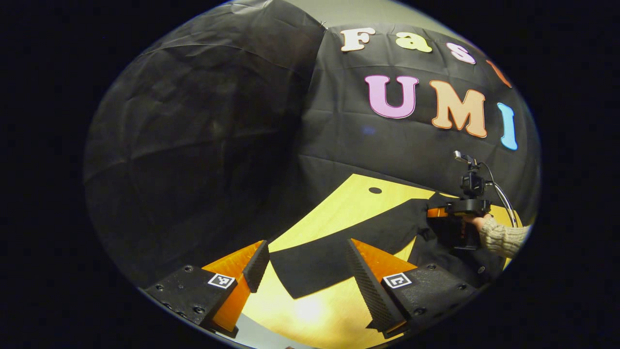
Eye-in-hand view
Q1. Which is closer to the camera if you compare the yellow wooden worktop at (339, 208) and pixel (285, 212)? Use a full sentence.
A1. For the yellow wooden worktop at (339, 208) versus pixel (285, 212), closer to the camera is the yellow wooden worktop at (339, 208).

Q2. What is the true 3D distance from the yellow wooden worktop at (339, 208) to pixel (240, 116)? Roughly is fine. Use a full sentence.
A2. A straight line from the yellow wooden worktop at (339, 208) to pixel (240, 116) would be 46 cm long.

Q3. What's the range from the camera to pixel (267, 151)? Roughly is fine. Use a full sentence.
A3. From the viewpoint of this photo, pixel (267, 151) is 65 cm away.

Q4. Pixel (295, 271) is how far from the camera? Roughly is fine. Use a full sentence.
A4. Pixel (295, 271) lies at roughly 21 cm from the camera.

